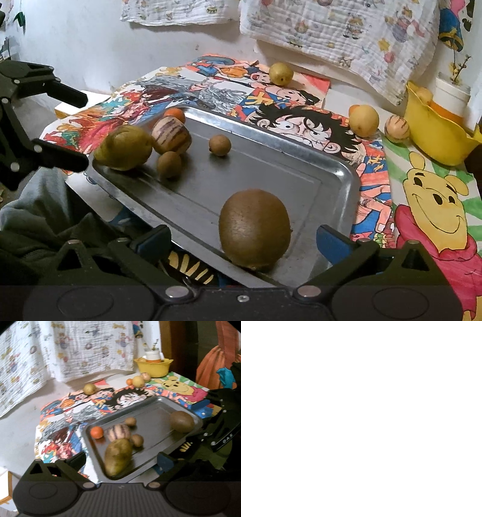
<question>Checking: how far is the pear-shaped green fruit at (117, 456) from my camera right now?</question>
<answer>186 millimetres</answer>
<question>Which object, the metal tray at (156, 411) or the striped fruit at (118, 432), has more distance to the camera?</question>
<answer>the metal tray</answer>
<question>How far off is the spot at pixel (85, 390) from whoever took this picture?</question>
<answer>472 millimetres</answer>
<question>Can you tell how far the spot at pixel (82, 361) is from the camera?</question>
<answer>440 millimetres</answer>
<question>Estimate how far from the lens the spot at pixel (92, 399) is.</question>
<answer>462 millimetres</answer>
